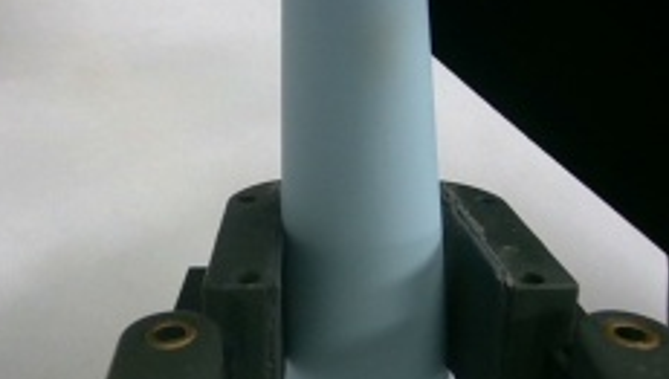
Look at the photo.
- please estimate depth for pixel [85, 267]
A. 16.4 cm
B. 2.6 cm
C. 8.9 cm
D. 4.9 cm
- A. 16.4 cm
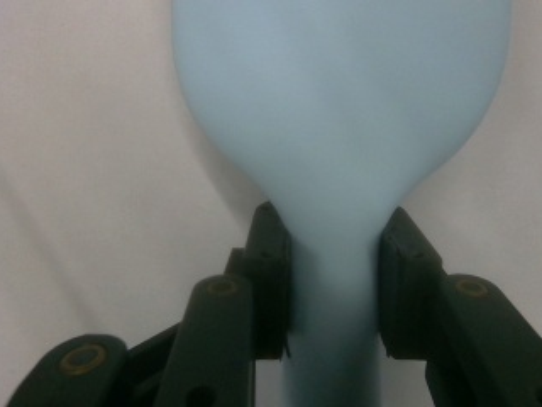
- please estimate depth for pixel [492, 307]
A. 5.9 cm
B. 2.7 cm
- A. 5.9 cm
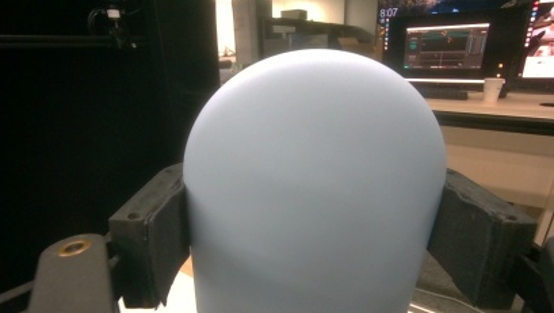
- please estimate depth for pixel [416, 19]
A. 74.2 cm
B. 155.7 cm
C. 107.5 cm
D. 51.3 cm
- B. 155.7 cm
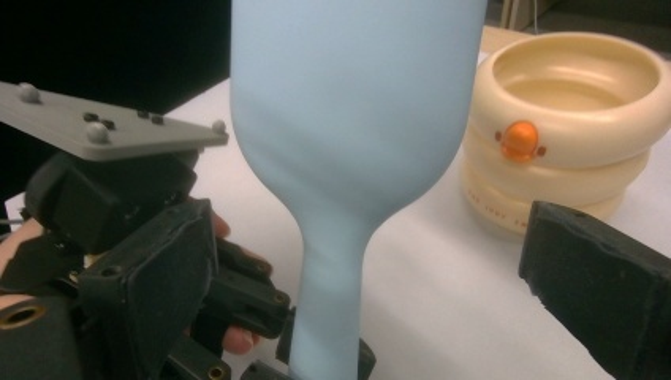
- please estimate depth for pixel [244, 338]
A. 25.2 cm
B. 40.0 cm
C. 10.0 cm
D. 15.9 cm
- D. 15.9 cm
